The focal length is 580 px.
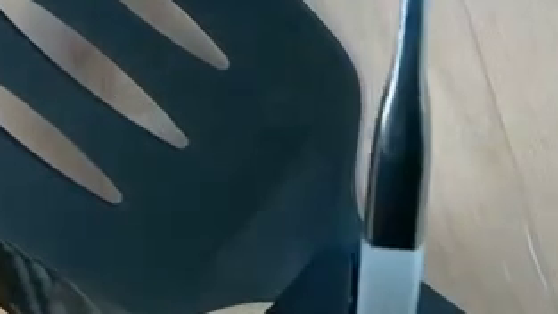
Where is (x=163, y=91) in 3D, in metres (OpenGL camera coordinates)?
(-0.026, 0.014, -0.129)

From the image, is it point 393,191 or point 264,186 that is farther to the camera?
point 264,186

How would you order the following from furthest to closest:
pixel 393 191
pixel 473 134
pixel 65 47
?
pixel 65 47 → pixel 473 134 → pixel 393 191

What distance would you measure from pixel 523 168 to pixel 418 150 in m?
0.053

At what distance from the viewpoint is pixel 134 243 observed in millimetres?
130

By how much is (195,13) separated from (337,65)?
3.4 centimetres

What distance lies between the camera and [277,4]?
127 millimetres

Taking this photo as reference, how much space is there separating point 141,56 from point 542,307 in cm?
9.9

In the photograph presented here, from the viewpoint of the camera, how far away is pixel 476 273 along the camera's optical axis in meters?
0.114

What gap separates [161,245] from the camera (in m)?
0.129

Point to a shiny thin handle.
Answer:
[402,107]

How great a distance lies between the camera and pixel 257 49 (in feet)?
0.416

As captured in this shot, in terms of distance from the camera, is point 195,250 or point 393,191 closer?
point 393,191

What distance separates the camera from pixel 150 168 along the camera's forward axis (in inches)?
5.09

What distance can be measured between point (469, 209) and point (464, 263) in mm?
11

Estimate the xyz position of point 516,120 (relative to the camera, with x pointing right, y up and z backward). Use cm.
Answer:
(4.7, 0.7, -11.3)

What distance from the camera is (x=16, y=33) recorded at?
0.130 meters

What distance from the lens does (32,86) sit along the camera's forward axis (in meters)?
0.130

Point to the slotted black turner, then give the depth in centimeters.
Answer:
(116, 107), 14.1 centimeters
